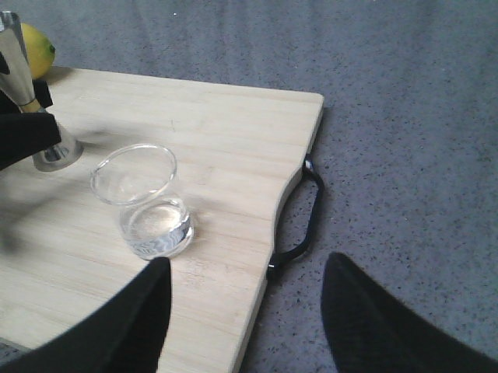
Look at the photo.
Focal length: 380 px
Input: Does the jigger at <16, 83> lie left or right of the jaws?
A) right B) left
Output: B)
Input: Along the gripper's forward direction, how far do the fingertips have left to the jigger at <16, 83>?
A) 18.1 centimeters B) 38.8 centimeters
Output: A)
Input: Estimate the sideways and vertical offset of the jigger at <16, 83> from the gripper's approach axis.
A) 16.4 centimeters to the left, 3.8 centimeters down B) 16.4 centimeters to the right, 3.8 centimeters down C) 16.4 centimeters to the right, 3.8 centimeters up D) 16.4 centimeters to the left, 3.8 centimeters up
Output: D)
